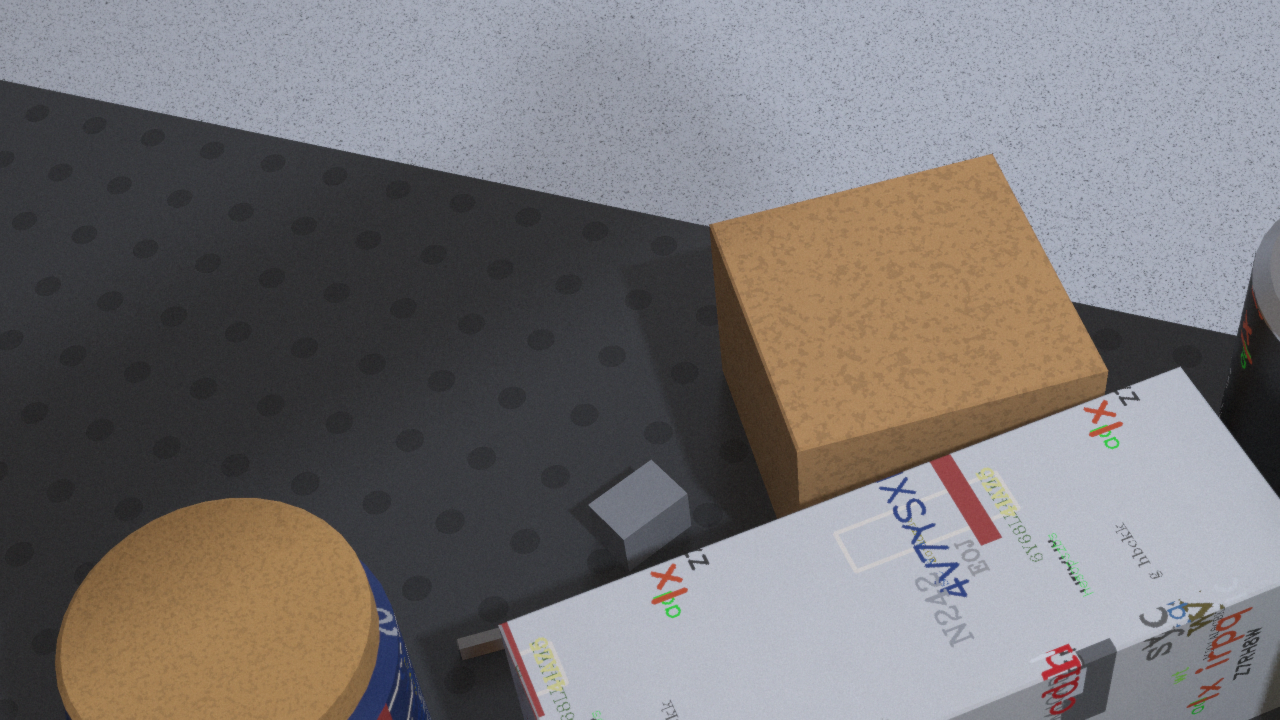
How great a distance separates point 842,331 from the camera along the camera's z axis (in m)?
0.577

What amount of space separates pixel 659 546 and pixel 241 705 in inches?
7.06

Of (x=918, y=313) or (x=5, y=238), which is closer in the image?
(x=918, y=313)

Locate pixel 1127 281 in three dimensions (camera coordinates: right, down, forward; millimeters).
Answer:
(391, -63, 1579)

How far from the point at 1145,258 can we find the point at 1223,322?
8.7 centimetres

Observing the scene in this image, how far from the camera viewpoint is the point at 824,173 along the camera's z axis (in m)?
1.684

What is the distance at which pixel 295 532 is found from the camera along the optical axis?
0.508 meters

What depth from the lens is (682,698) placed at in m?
0.503

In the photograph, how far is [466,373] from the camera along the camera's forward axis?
0.675 meters

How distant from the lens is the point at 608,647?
1.688ft

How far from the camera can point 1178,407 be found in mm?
547

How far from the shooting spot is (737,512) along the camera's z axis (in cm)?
62.9

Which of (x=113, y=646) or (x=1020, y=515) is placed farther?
(x=1020, y=515)

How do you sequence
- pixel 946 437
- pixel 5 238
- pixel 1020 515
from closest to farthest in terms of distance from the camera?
pixel 1020 515, pixel 946 437, pixel 5 238

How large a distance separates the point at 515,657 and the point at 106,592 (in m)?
0.106

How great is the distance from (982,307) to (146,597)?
0.251 m

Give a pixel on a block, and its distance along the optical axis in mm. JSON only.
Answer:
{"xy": [640, 515], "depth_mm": 610}

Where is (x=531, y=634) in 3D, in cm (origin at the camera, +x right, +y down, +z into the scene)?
(-2.9, 7.2, 51.9)
